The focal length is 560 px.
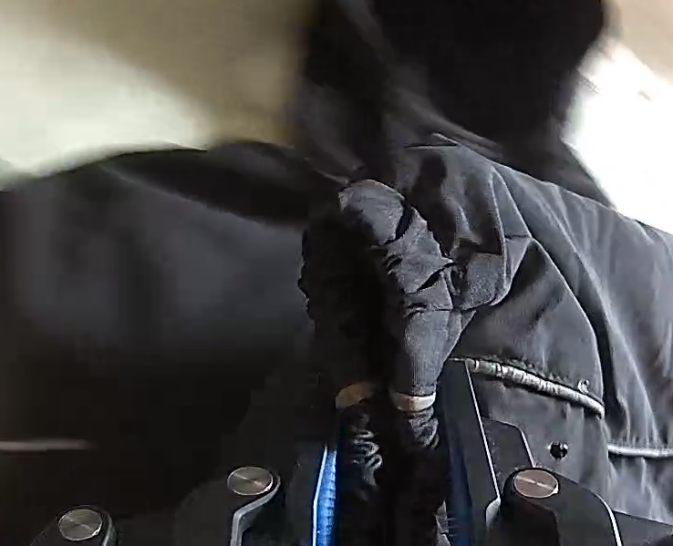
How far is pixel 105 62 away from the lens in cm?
33.2

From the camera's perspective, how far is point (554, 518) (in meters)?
0.068

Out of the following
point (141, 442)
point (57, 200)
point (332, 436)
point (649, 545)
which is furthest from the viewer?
point (57, 200)

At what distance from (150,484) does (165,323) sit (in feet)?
0.238

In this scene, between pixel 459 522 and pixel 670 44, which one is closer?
pixel 459 522

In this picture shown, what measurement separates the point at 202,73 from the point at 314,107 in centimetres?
9.1

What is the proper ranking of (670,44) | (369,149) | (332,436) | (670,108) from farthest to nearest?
(670,44)
(670,108)
(369,149)
(332,436)

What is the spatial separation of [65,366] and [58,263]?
0.162 ft

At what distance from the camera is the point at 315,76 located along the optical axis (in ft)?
1.103

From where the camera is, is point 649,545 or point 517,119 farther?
point 517,119

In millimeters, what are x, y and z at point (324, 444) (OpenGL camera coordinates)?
(-2, -28, -89)

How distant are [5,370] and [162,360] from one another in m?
0.071

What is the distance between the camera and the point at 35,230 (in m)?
0.240

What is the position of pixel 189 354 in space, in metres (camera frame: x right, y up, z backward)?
(-0.065, -0.036, -0.239)

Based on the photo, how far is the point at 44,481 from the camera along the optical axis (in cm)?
18.9

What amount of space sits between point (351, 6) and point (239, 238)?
0.581 feet

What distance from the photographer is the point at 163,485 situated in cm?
20.6

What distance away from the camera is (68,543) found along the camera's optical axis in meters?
0.066

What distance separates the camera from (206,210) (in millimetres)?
275

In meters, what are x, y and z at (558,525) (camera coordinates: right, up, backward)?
(0.029, -0.035, -0.066)

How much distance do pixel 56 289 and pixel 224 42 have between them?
0.229m

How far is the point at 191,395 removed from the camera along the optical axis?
0.230m

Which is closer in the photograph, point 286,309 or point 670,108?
point 286,309
